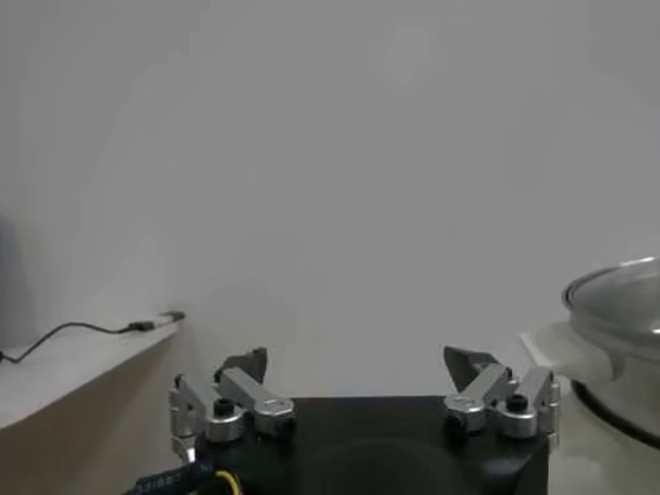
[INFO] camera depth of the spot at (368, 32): 0.630 metres
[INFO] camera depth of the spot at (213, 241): 0.684 metres
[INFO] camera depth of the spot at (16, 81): 0.705 metres
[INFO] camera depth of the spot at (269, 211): 0.668 metres
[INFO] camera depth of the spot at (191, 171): 0.679 metres
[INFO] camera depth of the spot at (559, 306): 0.626 metres
